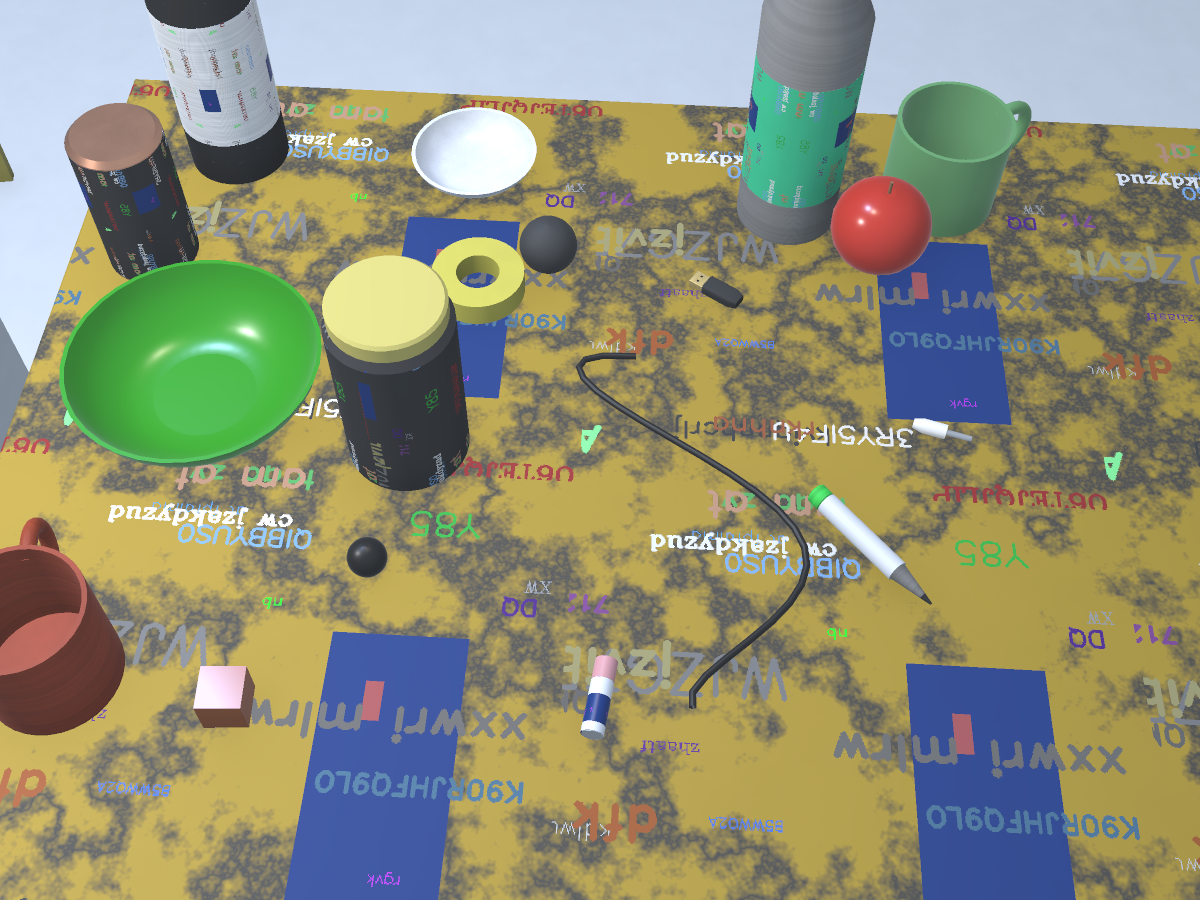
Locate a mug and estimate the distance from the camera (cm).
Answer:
(955,135), 110.9 cm

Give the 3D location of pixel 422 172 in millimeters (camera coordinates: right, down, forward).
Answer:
(-137, -214, 1089)

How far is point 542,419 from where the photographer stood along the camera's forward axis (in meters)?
0.98

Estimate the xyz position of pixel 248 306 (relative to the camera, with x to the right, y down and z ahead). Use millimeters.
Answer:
(-251, -103, 1011)

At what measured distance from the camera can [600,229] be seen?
1087 millimetres

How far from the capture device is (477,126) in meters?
1.13

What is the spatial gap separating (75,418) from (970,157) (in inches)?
27.39

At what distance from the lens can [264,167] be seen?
1107mm

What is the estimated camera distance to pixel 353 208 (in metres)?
1.10

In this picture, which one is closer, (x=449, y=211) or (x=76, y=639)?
(x=76, y=639)

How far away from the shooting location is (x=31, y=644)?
876mm

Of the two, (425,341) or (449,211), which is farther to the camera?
(449,211)

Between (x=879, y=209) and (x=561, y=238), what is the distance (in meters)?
0.23

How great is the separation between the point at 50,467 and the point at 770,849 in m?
0.54

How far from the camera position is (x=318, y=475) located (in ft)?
3.13

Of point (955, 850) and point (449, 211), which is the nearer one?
point (955, 850)

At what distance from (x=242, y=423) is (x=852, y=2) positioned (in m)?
0.49

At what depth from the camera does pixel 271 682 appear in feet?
2.85
